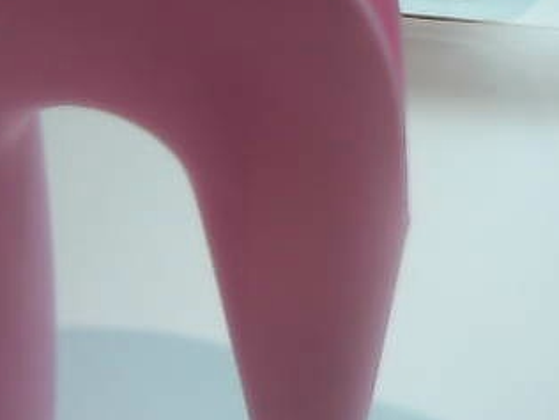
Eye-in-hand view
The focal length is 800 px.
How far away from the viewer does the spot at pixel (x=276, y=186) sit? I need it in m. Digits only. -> 0.109
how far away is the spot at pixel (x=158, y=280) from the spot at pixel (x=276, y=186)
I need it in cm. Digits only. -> 23.2
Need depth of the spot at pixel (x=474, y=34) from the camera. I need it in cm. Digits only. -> 49.1
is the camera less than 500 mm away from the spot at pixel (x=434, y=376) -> Yes
